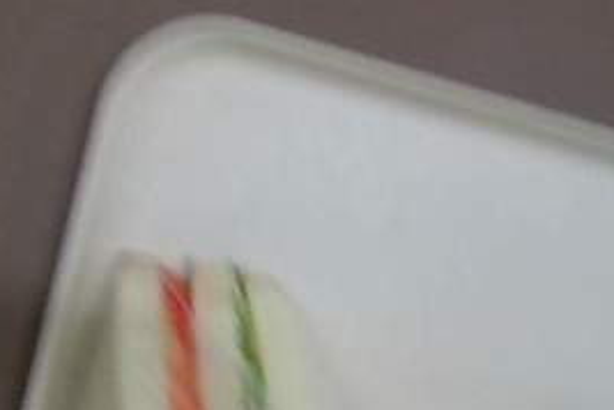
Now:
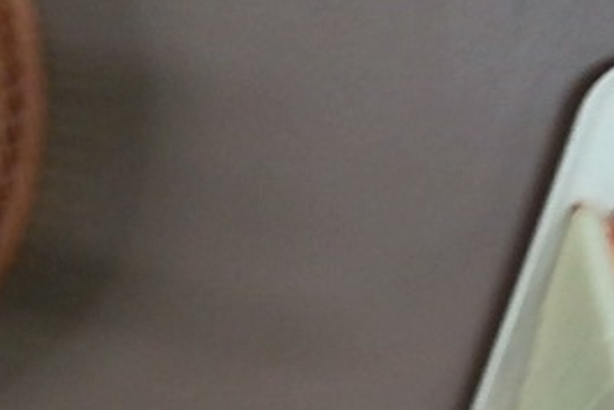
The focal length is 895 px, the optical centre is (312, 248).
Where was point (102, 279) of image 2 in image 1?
out of view
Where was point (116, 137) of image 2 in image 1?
out of view
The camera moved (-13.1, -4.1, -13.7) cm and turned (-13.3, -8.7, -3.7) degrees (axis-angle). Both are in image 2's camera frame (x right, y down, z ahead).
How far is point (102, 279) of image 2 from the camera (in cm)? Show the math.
Match in image 1: out of view, so can't triangulate
Estimated depth ≈ 39.7 cm
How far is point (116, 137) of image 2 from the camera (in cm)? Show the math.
Match in image 1: out of view, so can't triangulate
Estimated depth ≈ 38.2 cm
